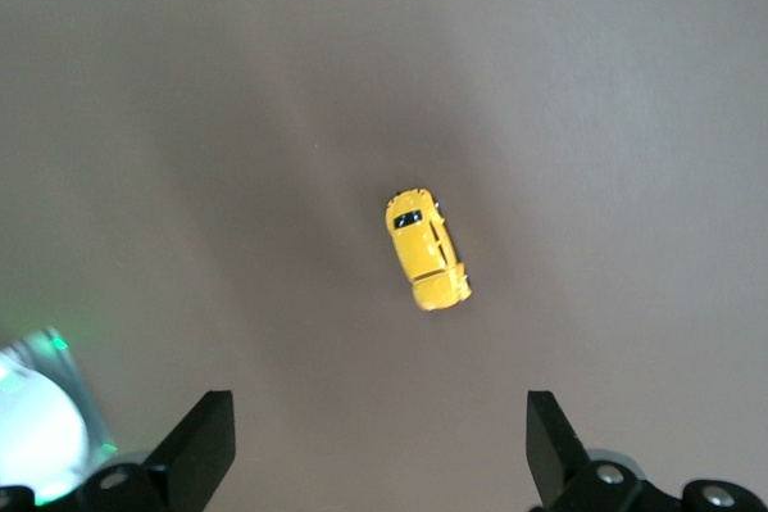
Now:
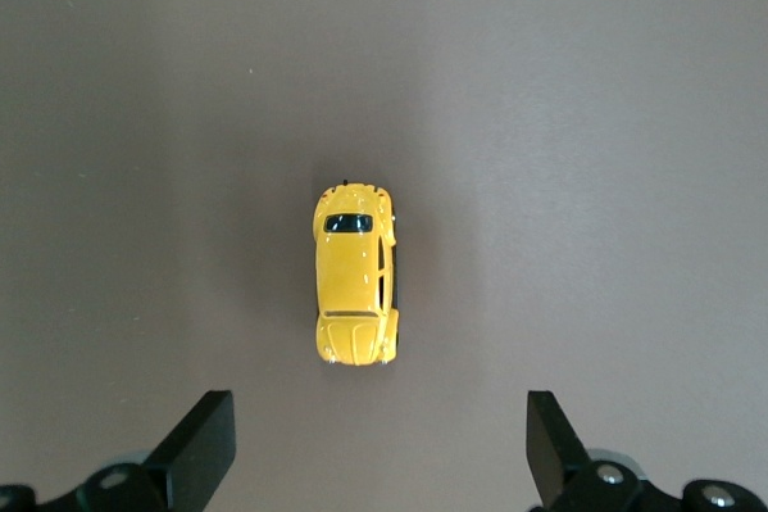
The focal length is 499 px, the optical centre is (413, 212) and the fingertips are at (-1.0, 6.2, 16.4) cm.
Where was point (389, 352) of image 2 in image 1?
[464, 292]
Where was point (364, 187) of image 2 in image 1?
[411, 192]
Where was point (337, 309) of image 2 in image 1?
[419, 275]
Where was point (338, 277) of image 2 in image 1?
[412, 255]
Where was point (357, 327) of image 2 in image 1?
[437, 282]
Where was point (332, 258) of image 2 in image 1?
[405, 244]
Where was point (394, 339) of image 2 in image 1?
[465, 283]
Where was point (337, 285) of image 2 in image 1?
[414, 260]
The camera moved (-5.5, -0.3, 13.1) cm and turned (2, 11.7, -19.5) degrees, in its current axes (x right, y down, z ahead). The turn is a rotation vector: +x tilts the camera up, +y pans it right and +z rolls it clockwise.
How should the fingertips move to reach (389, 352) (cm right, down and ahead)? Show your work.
Same point in image 1: (464, 292)
Lens distortion: small
Without the rotation = (464, 292) rotated by (-2, -11.7, 19.5) degrees = (331, 305)
Shift in x = 331 - 389 = -58 px
Pixels from centre = 331 - 413 = -82 px
Depth = (focal length × move right - pixels from centre × move ahead) / shift = (499 × (-5.5) - (-82) × 13.1) / (-58) = (-2744.5 - (-1074.2)) / (-58) = -1670.3 / (-58) = 28.8 cm
Right of the camera = (x - centre x) × depth / focal length = (389 - 413) × 28.8 / 499 = -1.4 cm
Down from the camera = (y - centre y) × depth / focal length = (352 - 212) × 28.8 / 499 = 8.1 cm
Offset = (right, down, depth) - fingertips = (-1.4, 8.1, 28.8) - (-1.0, 6.2, 16.4) = (-0.4, 1.9, 12.4) cm
Between the fingers? no
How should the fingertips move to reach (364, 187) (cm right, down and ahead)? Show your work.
Same point in image 1: (411, 192)
Lens distortion: small
Without the rotation = (411, 192) rotated by (-2, -11.7, 19.5) degrees = (314, 192)
Shift in x = 314 - 364 = -50 px
Pixels from centre = 314 - 413 = -99 px
Depth = (focal length × move right - pixels from centre × move ahead) / shift = (499 × (-5.5) - (-99) × 13.1) / (-50) = (-2744.5 - (-1296.9)) / (-50) = -1447.6 / (-50) = 29.0 cm
Right of the camera = (x - centre x) × depth / focal length = (364 - 413) × 29.0 / 499 = -2.8 cm
Down from the camera = (y - centre y) × depth / focal length = (187 - 212) × 29.0 / 499 = -1.5 cm
Offset = (right, down, depth) - fingertips = (-2.8, -1.5, 29.0) - (-1.0, 6.2, 16.4) = (-1.8, -7.7, 12.6) cm
Between the fingers? no
